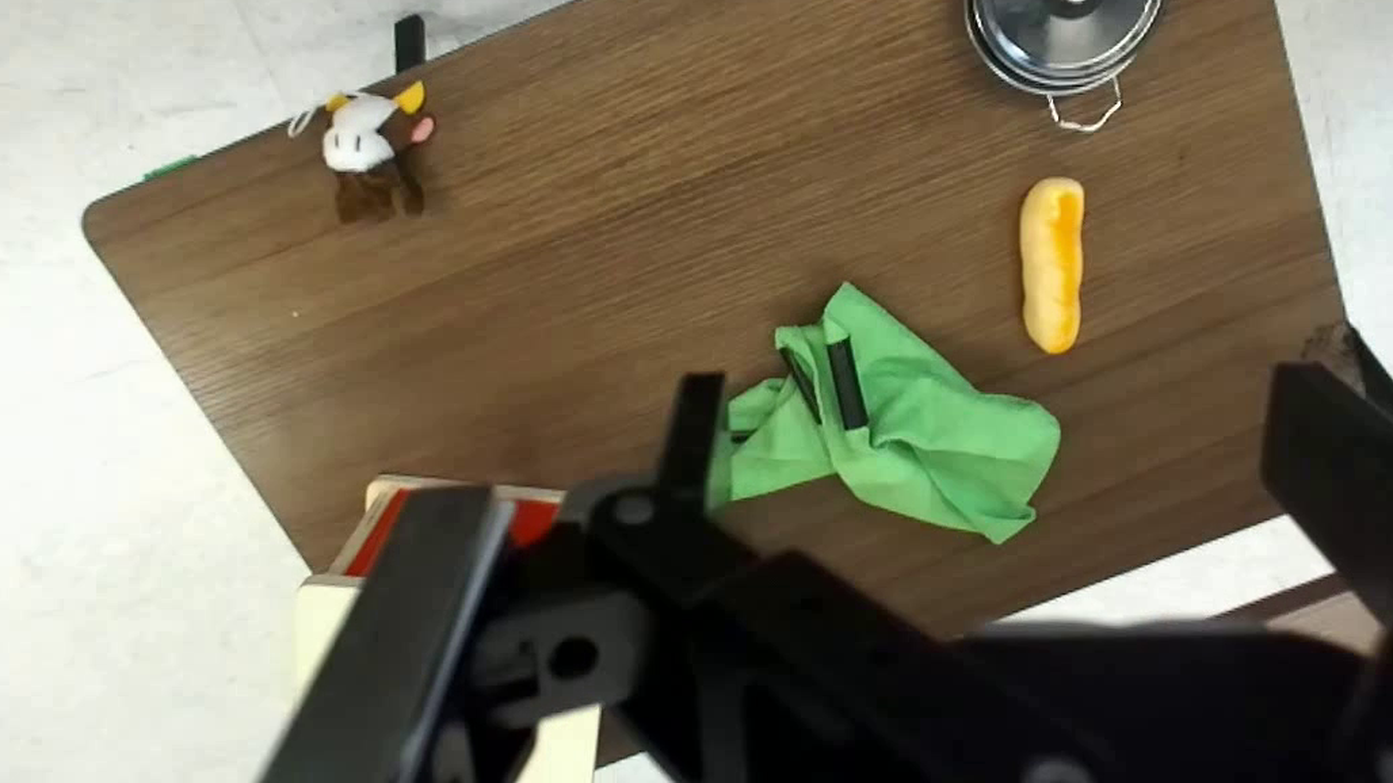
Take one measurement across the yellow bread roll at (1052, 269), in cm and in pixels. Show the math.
Actual size ≈ 9.8 cm
Edge pixels: (1052, 178), (1052, 354)
Size in pixels = 354 - 178 = 176 px
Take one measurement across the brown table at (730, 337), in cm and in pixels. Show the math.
Actual size ≈ 61.8 cm
Edge pixels: (280, 523), (1296, 104)
Size in pixels = sqrt((1296 - 280)^2 + (523 - 104)^2) = 1099 px
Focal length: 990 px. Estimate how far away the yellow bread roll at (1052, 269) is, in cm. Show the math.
Depth = focal length * actual size / size in pixels = 990 * 9.8 / 176 = 55.1 cm
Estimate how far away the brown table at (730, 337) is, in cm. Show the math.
Depth = focal length * actual size / size in pixels = 990 * 61.8 / 1099 = 55.7 cm
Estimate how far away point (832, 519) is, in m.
0.60
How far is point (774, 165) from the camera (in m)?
0.52
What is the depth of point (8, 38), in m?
1.13
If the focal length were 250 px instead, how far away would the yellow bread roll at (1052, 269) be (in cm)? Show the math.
Depth = focal length * actual size / size in pixels = 250 * 9.8 / 176 = 13.9 cm
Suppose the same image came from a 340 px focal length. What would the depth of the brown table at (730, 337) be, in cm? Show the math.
Depth = focal length * actual size / size in pixels = 340 * 61.8 / 1099 = 19.1 cm
